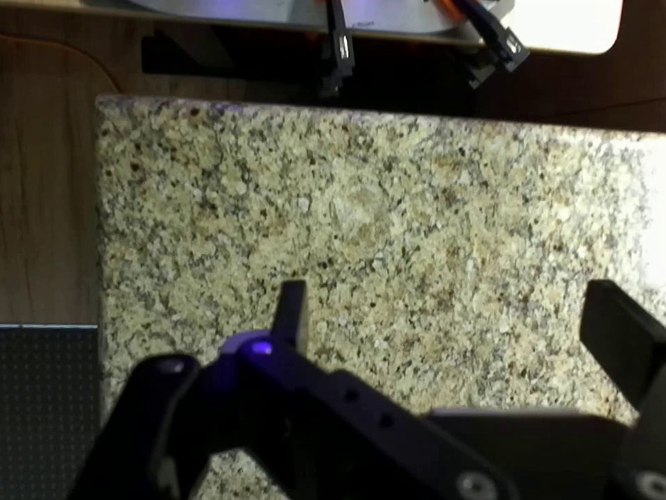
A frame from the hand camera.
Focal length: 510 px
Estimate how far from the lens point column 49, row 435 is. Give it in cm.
Maybe 138.0 centimeters.
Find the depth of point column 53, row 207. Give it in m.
Roughly 1.283 meters.
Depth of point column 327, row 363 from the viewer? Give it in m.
Depth: 0.484 meters.
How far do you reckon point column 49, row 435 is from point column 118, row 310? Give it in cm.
roughly 116.4 centimeters
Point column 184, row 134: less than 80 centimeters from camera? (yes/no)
yes
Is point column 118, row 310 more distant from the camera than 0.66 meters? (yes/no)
no
